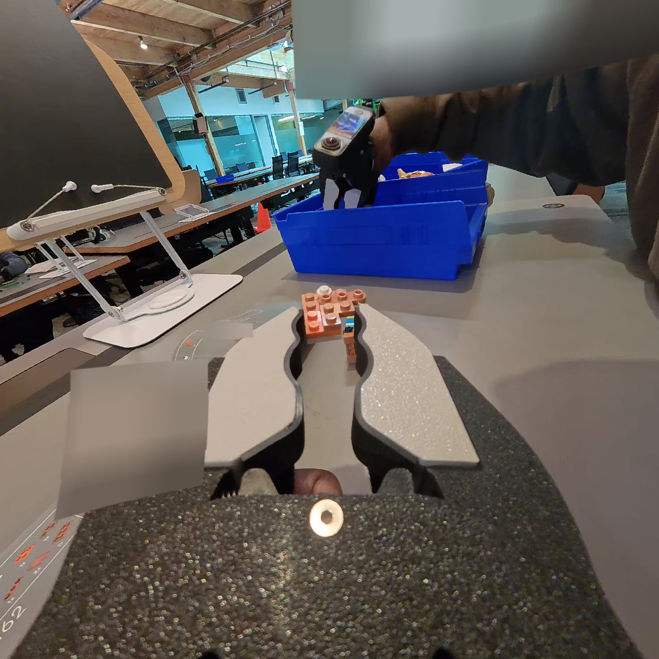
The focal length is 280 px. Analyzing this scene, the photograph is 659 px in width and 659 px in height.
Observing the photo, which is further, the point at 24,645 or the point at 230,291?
the point at 230,291

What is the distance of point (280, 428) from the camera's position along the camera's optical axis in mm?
71

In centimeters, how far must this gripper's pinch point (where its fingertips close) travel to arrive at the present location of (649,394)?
23.3

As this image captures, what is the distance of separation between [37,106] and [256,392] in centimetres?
55.4

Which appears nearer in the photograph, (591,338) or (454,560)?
(454,560)

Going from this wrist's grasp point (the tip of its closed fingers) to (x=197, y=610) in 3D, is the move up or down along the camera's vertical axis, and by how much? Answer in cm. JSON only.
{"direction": "down", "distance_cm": 5.0}

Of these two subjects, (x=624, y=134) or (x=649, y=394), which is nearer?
(x=649, y=394)

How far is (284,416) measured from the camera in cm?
7.4

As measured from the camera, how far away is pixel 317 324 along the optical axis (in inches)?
4.87

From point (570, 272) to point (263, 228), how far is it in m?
4.492

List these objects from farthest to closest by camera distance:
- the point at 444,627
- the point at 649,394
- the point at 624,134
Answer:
the point at 624,134 > the point at 649,394 > the point at 444,627

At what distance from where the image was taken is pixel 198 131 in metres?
4.984

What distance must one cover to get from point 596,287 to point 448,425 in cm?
35.8

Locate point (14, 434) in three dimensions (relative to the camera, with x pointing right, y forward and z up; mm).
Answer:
(-306, 269, -102)

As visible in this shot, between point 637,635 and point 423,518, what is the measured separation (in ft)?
0.485

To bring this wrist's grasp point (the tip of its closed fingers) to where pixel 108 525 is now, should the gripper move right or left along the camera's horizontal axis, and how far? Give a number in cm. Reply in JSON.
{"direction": "left", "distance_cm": 4.1}

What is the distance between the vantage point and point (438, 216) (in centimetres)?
32.0

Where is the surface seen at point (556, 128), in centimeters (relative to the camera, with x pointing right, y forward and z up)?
(31.4, 38.3, 27.9)

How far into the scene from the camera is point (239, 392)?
0.081m

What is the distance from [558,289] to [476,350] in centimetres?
14.8

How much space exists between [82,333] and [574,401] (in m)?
0.619

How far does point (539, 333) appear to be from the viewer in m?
0.259

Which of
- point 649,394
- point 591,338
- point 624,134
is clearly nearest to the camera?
point 649,394

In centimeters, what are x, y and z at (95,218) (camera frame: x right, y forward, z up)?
(-33.7, 39.9, 16.1)

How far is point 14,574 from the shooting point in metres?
0.163

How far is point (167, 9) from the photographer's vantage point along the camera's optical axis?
14.904 ft

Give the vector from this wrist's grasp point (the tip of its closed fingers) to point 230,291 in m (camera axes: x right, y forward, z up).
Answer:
(-0.170, 0.331, 0.055)
